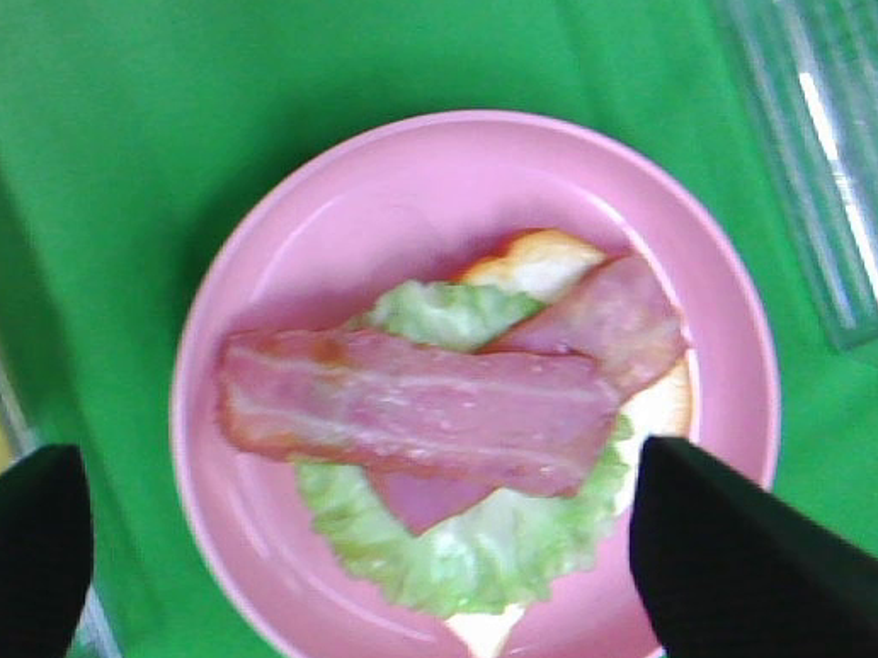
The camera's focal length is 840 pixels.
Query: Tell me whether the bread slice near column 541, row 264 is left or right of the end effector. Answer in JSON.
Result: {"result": "right"}
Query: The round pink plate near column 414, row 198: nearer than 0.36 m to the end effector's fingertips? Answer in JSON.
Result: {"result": true}
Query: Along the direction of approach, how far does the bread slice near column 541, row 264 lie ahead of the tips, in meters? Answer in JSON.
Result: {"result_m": 0.171}
